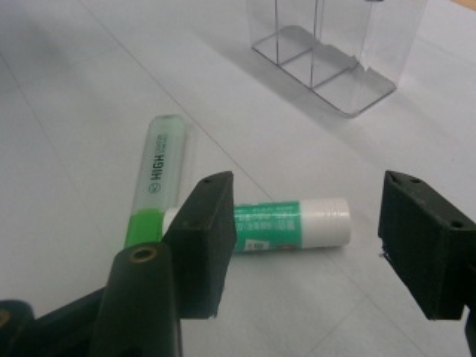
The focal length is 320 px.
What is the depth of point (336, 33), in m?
0.20
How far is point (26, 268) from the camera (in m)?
0.18
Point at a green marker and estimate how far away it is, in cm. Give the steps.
Pixel: (155, 198)
Edge pixels: (139, 178), (177, 186)
Apparent size = sqrt((177 - 139)^2 + (186 - 178)^2) = 39 px
Real size: about 2.3 cm
Distance = focal length * real size / apparent size = 320 * 2.3 / 39 = 18.9 cm
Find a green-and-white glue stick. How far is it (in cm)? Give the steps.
Pixel: (307, 223)
Edge pixels: (291, 202), (293, 248)
Apparent size = sqrt((293 - 291)^2 + (248 - 202)^2) = 46 px
Real size: about 2.4 cm
Distance = focal length * real size / apparent size = 320 * 2.4 / 46 = 16.7 cm
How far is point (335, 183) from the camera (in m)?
0.21
